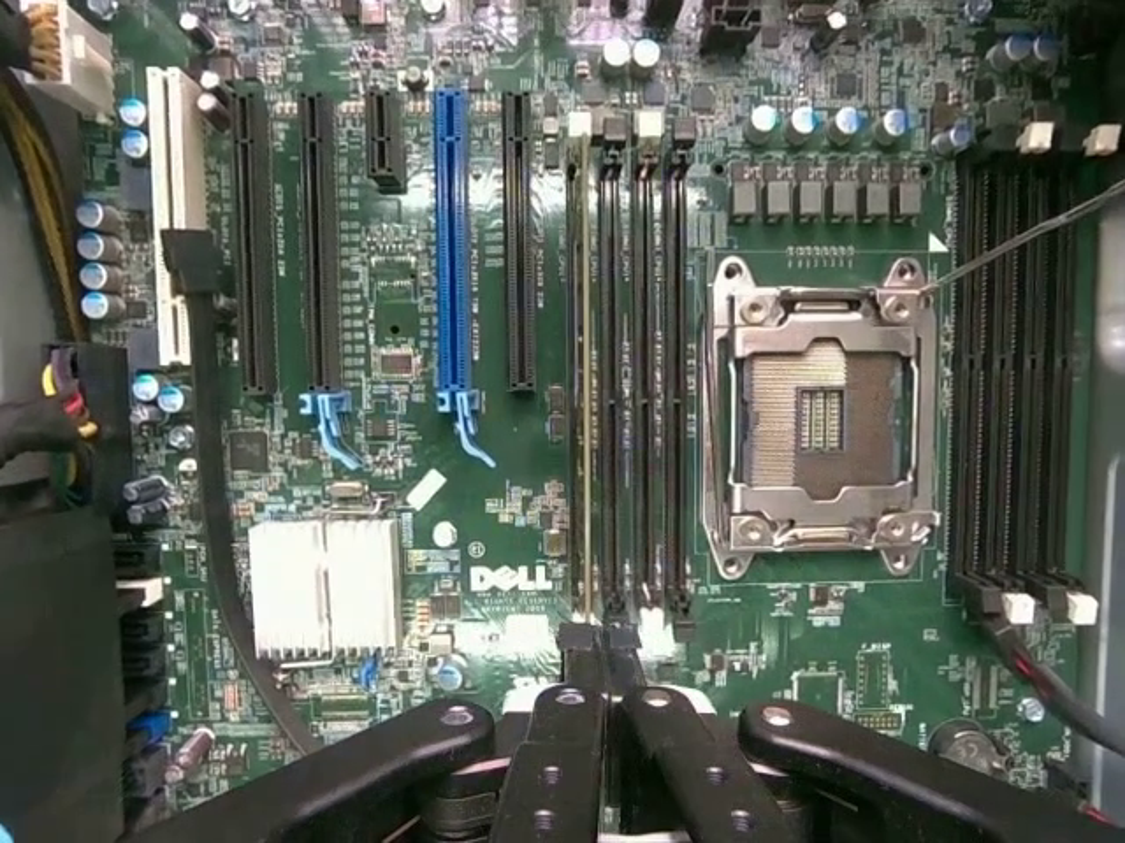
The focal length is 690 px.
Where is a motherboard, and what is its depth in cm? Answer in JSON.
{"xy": [603, 334], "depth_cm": 22.0}
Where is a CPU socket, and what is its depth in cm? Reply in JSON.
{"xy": [818, 390], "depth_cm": 22.1}
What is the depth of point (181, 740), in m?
0.23
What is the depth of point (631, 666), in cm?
12.9
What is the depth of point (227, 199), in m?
0.22
